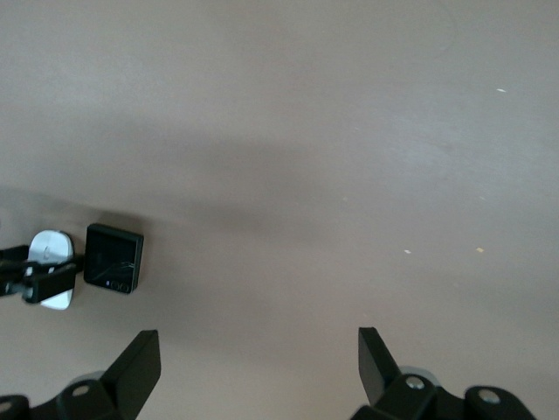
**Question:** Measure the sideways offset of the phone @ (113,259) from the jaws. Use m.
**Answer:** left 0.206 m

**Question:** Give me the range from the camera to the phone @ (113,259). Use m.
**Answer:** 0.440 m

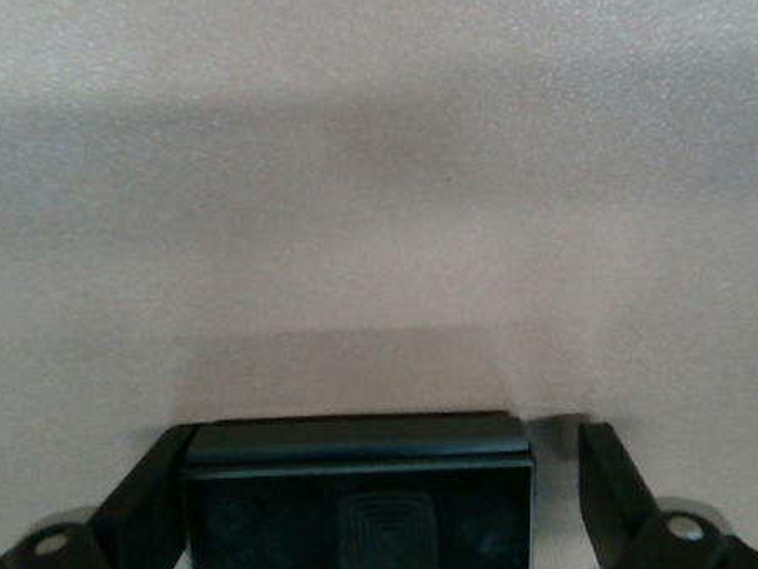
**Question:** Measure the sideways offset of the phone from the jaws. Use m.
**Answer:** left 0.005 m

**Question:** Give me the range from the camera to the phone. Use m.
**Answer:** 0.130 m

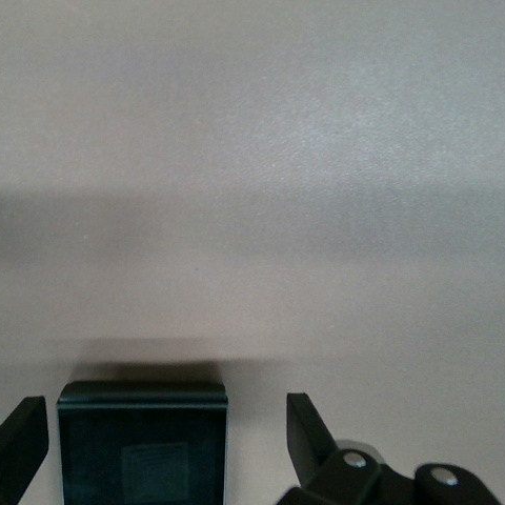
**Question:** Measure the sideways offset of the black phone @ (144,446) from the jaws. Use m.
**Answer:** left 0.010 m

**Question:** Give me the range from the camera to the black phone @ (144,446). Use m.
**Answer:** 0.171 m

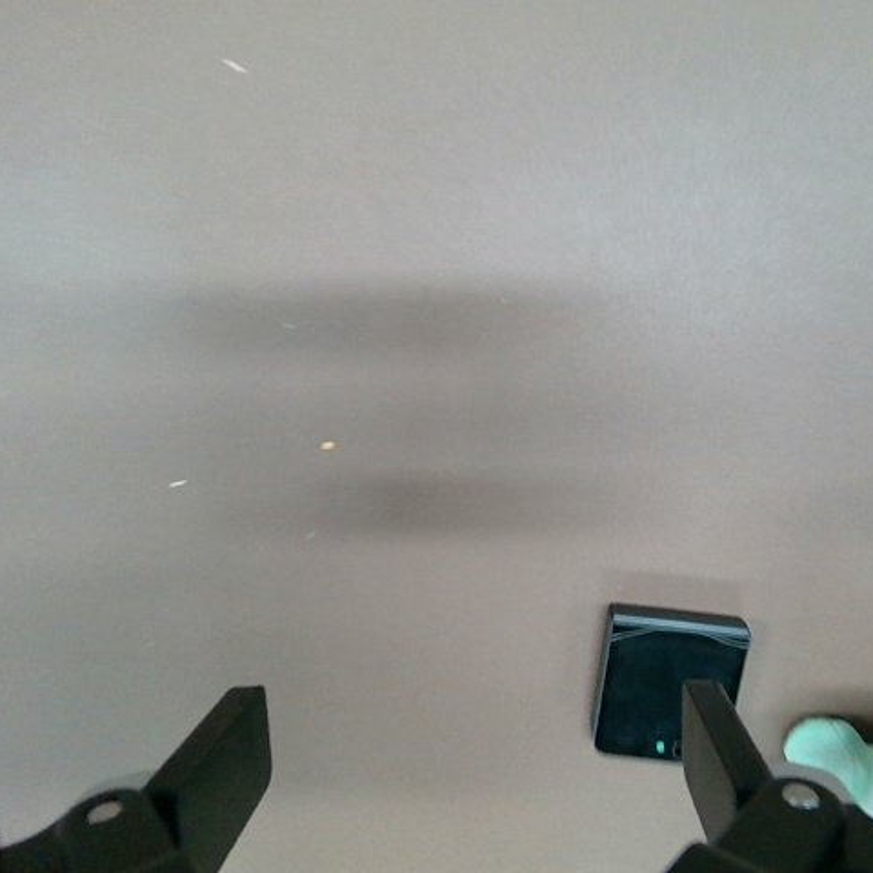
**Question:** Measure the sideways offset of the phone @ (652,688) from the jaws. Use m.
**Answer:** right 0.080 m

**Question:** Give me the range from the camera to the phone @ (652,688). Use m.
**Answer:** 0.367 m

